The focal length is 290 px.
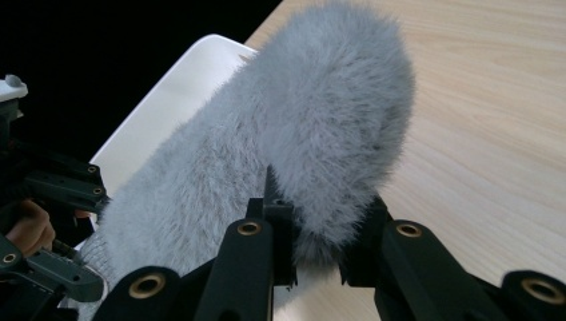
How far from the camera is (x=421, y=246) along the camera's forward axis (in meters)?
0.063

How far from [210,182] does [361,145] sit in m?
0.066

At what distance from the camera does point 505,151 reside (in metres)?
0.263

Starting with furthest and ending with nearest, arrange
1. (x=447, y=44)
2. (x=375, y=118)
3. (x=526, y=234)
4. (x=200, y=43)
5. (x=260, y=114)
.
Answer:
(x=200, y=43)
(x=447, y=44)
(x=526, y=234)
(x=260, y=114)
(x=375, y=118)

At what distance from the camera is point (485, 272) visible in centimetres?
23.1

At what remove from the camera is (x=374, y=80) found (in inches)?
3.17

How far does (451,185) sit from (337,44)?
0.241 m

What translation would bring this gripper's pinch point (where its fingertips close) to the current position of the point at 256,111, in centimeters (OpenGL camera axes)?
(-1.9, 2.6, -0.2)

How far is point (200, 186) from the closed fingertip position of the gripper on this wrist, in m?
0.044

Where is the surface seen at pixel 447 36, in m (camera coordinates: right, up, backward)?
(0.197, 0.148, -0.344)

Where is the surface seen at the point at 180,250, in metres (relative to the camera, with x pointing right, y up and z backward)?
(-0.041, -0.036, -0.116)

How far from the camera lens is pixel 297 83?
3.60 inches

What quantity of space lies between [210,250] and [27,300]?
13.8 cm

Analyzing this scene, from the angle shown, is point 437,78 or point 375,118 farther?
point 437,78

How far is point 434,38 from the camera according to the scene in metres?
0.352

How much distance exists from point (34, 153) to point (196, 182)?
16.5 cm

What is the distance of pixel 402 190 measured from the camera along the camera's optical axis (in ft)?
0.949

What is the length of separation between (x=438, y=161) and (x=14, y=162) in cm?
34.9

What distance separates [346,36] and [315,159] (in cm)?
3.8

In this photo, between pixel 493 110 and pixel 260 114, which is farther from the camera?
pixel 493 110

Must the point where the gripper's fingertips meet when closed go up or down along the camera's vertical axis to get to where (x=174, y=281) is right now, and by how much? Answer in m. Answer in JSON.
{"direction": "down", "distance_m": 0.017}

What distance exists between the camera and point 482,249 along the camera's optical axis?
239 mm

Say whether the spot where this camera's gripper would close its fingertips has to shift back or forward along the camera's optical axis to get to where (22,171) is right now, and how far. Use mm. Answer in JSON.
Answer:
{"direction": "forward", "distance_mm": 85}

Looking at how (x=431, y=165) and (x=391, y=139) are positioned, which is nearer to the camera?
(x=391, y=139)

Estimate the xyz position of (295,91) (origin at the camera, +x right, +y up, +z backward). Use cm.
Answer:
(0.4, 2.2, -9.2)

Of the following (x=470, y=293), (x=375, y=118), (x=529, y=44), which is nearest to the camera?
(x=470, y=293)

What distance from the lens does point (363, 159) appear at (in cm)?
7.9
